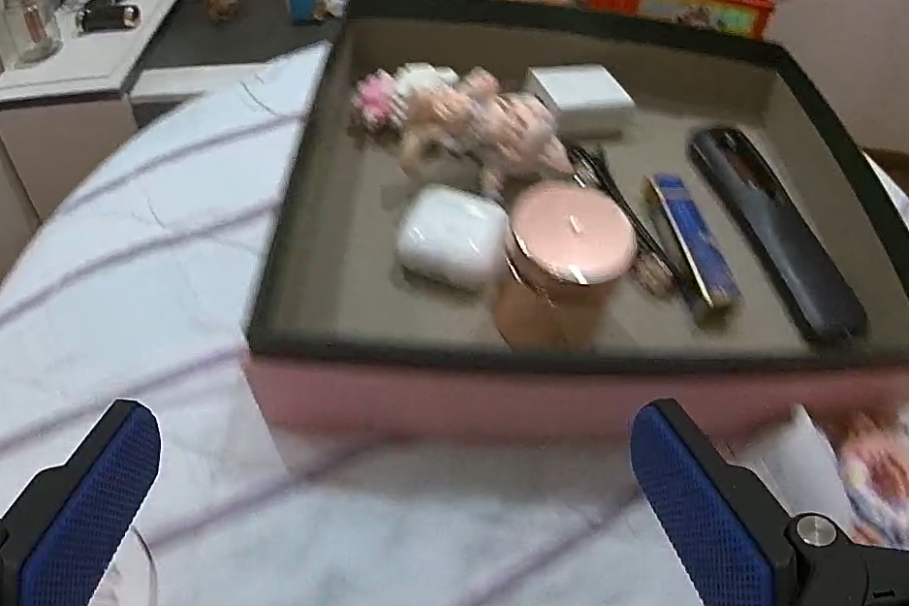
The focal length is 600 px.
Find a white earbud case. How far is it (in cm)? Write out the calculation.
Location: (449, 238)
Edges: (440, 285), (466, 192)
Span in pixels = √((466 - 440)² + (285 - 192)²) = 97 px
Actual span ≈ 4.2 cm
Distance from the camera = focal length × actual span / span in pixels = 600 × 4.2 / 97 = 26.0 cm
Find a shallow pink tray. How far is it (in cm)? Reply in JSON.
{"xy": [501, 408], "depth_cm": 18.5}
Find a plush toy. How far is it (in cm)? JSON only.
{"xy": [460, 115], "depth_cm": 25.0}
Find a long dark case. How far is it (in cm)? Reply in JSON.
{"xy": [778, 233], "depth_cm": 25.4}
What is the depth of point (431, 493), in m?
0.191
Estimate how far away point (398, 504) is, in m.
0.188
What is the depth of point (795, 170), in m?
0.298
